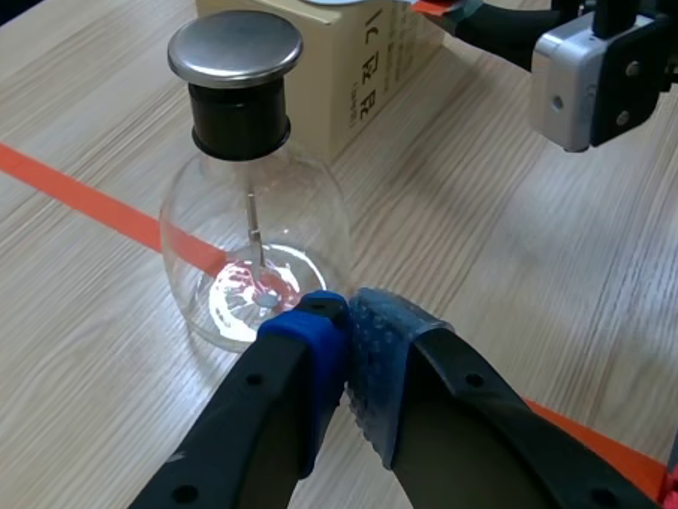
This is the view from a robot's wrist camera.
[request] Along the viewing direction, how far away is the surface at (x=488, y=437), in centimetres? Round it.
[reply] 7
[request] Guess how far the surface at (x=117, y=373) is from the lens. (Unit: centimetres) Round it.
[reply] 30
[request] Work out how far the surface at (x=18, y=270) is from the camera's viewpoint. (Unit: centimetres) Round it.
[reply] 34
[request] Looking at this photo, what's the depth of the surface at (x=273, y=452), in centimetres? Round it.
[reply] 7
